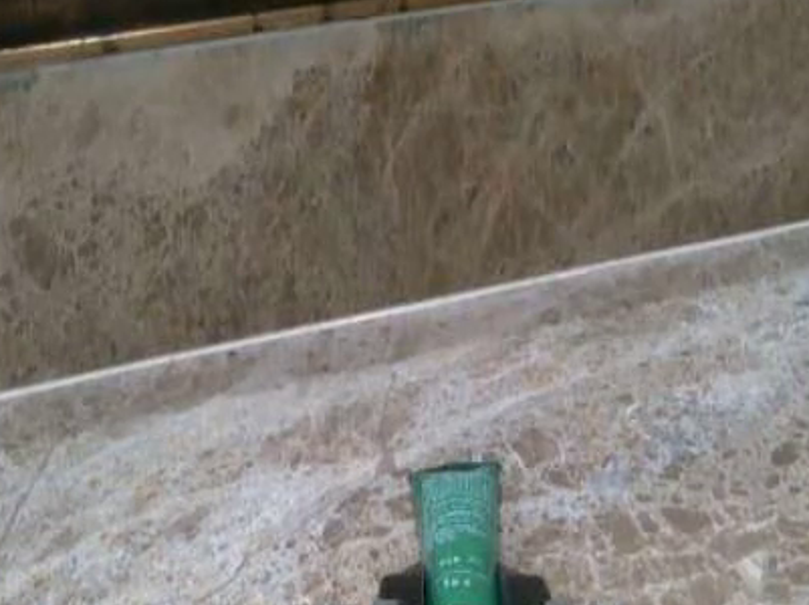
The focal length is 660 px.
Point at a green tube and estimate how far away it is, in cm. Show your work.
Location: (454, 497)
Edge pixels: (422, 545), (497, 545)
Size in pixels = 497 − 422 = 75 px
Physical size ≈ 2.3 cm
Depth = focal length × physical size ÷ size in pixels = 660 × 2.3 ÷ 75 = 20.2 cm
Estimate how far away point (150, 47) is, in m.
0.322
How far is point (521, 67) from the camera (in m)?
0.359
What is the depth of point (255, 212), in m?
0.354
